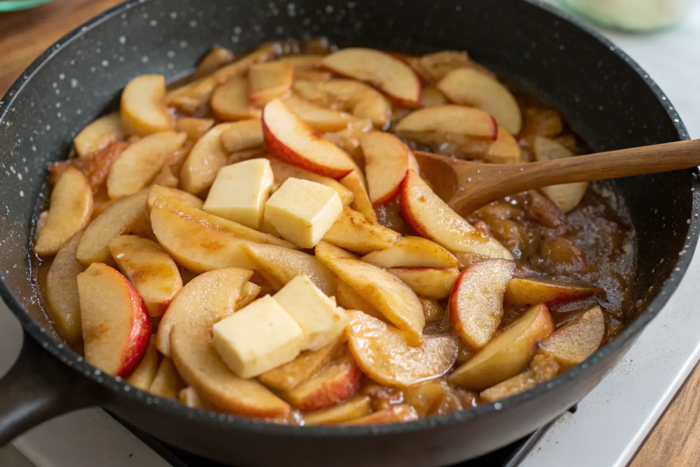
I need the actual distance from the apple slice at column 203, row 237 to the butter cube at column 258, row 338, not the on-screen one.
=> About 0.081 m.
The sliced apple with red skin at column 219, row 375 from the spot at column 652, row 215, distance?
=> Close to 0.232 m.
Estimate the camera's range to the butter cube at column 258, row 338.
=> Depth: 0.378 m.
